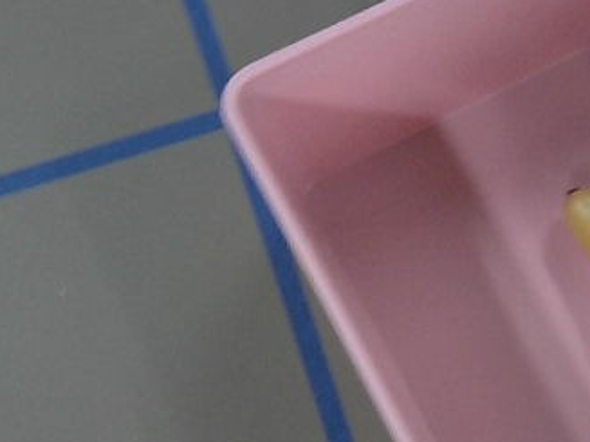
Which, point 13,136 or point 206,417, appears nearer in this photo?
point 206,417

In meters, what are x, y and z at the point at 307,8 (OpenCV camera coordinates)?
(0.006, -0.096, 0.387)

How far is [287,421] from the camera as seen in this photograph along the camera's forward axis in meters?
0.339

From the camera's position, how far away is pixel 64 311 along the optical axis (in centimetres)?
36.5

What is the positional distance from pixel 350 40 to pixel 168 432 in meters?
0.174

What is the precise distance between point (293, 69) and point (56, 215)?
0.488ft

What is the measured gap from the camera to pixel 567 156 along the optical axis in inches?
13.81

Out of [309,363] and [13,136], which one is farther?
[13,136]

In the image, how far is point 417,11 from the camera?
279mm

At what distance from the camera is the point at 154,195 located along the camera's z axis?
373 mm

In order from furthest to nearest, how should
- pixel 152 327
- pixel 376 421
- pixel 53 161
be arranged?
1. pixel 53 161
2. pixel 152 327
3. pixel 376 421

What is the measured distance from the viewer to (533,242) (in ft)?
1.125

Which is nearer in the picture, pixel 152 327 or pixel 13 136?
pixel 152 327

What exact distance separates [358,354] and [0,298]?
18.9 cm

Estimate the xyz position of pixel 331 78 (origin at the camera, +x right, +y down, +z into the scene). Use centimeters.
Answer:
(1.3, -4.9, 29.3)

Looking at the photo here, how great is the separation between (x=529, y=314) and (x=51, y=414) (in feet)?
0.654

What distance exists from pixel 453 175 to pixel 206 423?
0.476ft

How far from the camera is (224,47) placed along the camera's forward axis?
38.7 centimetres

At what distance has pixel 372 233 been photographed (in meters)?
0.353

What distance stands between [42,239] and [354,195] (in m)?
0.134

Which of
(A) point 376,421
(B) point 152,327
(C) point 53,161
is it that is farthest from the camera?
(C) point 53,161

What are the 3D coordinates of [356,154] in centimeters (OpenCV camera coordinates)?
(2.6, -2.8, 35.7)

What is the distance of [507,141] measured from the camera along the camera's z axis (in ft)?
1.168
